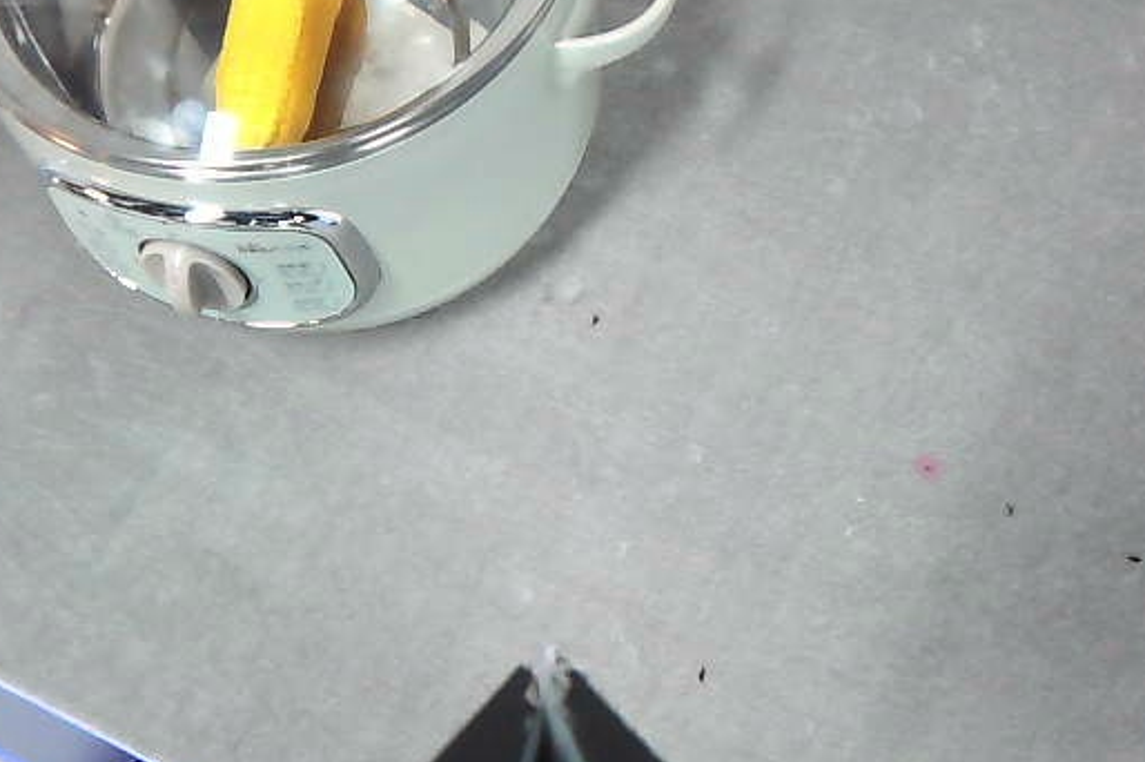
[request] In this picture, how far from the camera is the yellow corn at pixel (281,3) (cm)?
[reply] 40 centimeters
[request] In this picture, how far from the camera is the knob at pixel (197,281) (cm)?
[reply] 37 centimeters
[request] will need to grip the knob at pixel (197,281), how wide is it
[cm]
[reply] 4 centimeters
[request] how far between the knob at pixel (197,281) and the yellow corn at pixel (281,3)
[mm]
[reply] 121 millimeters
